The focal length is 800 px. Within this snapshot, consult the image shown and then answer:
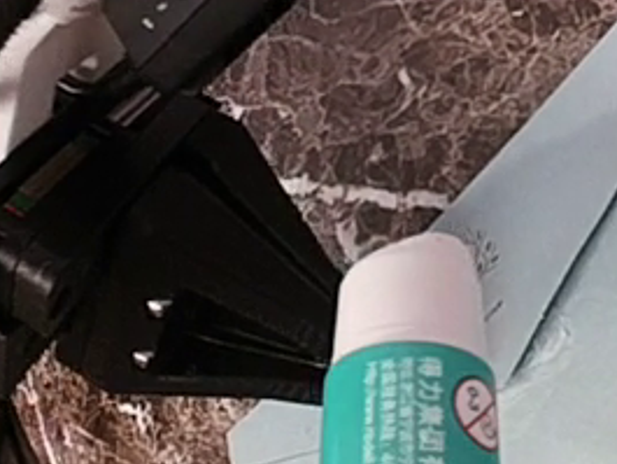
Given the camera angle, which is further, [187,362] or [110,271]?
[187,362]

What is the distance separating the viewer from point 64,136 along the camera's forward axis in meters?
0.17

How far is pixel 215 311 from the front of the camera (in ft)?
0.64

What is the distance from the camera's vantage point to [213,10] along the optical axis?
13.1 centimetres

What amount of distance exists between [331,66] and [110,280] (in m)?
0.14

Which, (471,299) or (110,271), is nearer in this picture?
(471,299)

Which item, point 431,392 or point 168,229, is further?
point 168,229

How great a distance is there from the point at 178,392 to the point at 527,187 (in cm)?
10.6

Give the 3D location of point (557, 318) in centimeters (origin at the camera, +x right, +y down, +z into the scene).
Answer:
(6.1, 2.2, 19.2)

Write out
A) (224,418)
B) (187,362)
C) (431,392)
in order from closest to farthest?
(431,392) → (187,362) → (224,418)

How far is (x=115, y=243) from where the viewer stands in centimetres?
17.0

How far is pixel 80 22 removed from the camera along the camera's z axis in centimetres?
15.2

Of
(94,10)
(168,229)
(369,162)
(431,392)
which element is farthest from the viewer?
(369,162)

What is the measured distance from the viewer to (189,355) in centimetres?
19.8

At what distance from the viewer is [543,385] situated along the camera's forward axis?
0.624 feet

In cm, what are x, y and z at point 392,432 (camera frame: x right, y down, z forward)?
(0.9, 2.3, 9.1)

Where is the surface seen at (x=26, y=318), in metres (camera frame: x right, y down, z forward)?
(-0.056, 0.018, 0.153)

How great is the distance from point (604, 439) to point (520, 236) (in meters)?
0.06

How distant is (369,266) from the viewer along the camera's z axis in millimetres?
112

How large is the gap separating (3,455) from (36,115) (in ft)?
1.13

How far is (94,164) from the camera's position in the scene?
0.553 feet

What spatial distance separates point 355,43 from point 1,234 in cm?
16.6

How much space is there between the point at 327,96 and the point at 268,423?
0.12 metres
